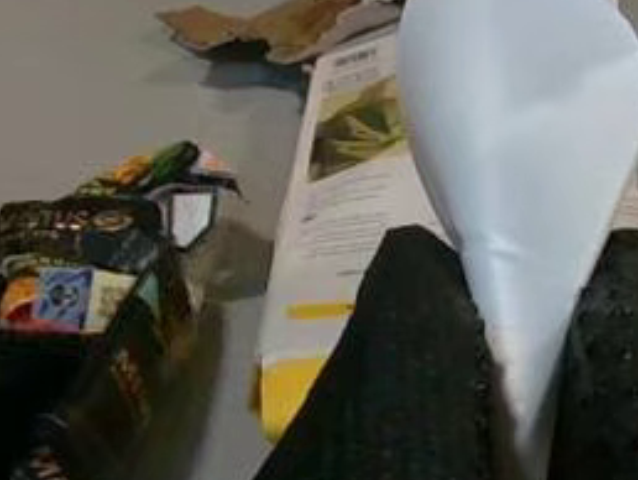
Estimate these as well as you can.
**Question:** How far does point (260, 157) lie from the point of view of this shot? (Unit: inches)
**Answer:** about 13.5 inches

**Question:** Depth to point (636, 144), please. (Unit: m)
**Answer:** about 0.083 metres

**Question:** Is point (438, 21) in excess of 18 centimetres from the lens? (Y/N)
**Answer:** N

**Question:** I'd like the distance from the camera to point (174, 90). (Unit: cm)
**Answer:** about 37.8 centimetres

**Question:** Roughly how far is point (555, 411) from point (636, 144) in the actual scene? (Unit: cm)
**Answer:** about 2.5 centimetres

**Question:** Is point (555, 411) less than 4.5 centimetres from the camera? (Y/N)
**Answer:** N

